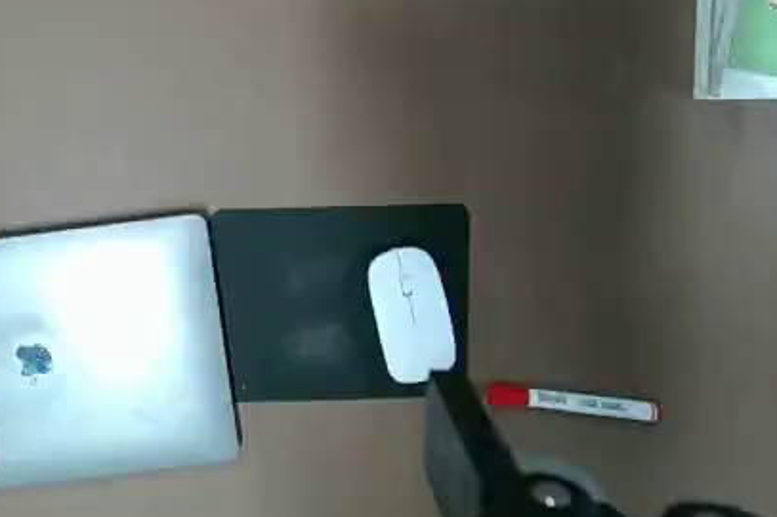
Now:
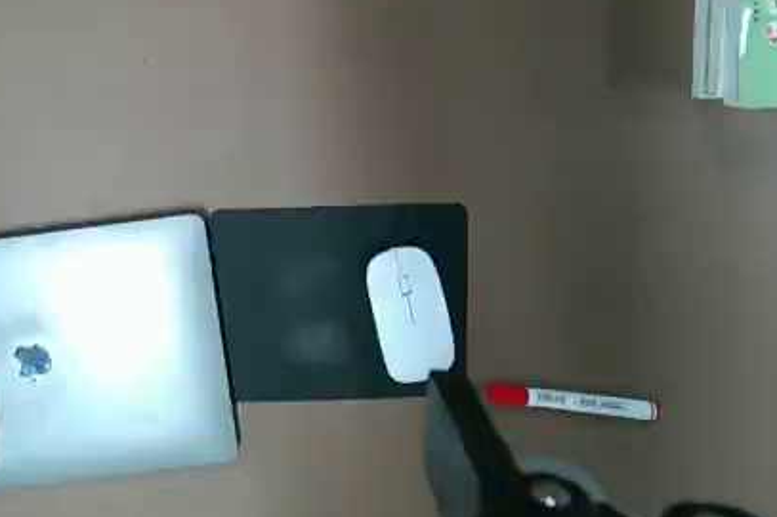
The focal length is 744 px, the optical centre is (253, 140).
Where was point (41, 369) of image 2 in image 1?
[42, 368]
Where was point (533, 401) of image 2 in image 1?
[534, 402]
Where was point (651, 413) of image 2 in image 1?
[652, 414]
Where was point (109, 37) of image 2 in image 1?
[112, 36]
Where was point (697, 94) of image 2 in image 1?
[700, 92]
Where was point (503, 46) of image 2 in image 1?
[505, 47]
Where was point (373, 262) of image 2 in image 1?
[374, 262]
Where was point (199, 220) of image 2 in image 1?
[201, 220]
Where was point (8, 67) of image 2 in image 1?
[11, 67]
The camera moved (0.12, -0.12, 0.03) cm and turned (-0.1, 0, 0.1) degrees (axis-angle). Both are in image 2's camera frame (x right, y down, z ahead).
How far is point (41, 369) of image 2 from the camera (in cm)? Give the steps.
Match in image 1: (42, 368)
Lens distortion: small
With the camera's turn undone = (42, 368) rotated by (0.1, 0, -0.1) degrees = (43, 367)
Disparity in x = 43 - 41 = 2 px, too small to triangulate
Depth ≈ 59.9 cm
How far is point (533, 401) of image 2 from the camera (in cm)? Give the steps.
Match in image 1: (534, 402)
Lens distortion: small
With the camera's turn undone = (534, 402) rotated by (0.1, 0, -0.1) degrees = (534, 400)
Disparity in x = 534 - 533 = 1 px, too small to triangulate
Depth ≈ 59.6 cm
